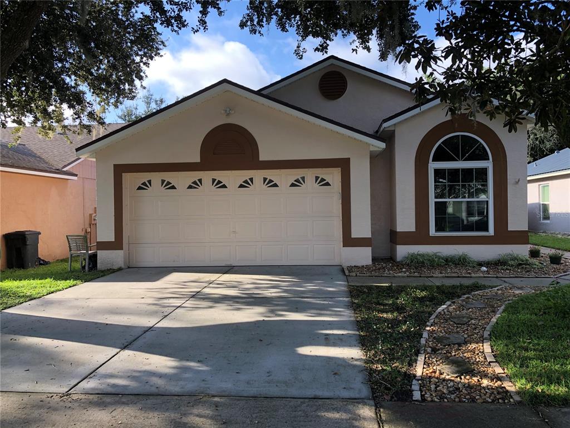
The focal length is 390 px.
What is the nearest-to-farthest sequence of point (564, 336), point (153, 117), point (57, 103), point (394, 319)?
point (564, 336)
point (394, 319)
point (153, 117)
point (57, 103)

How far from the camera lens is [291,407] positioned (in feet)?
11.3

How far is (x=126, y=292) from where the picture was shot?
779cm

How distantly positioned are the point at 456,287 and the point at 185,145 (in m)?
7.38

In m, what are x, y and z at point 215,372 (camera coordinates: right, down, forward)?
(-0.74, 1.67, 4.14)

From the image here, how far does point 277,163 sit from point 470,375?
7344 mm

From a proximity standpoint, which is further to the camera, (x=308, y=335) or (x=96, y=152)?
(x=96, y=152)

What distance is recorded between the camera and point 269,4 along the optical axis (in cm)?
880

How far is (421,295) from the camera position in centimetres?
711

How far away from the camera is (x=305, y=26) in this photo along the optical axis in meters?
10.2

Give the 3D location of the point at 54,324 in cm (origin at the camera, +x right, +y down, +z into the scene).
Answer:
(-342, 164, 581)

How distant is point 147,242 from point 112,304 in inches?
156

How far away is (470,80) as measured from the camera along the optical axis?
5.25 meters

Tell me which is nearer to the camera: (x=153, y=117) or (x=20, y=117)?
(x=153, y=117)

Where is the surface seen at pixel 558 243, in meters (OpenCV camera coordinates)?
(10.13, 1.08, 14.54)

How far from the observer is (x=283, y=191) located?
10.5 meters

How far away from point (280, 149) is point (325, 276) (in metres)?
3.53

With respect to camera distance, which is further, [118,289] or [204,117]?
[204,117]

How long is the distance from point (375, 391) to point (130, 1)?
10932 mm

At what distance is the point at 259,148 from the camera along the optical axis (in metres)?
10.3

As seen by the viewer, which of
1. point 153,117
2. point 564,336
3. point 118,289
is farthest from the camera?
point 153,117

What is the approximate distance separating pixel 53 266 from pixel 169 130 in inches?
230

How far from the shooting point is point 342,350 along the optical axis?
469 centimetres
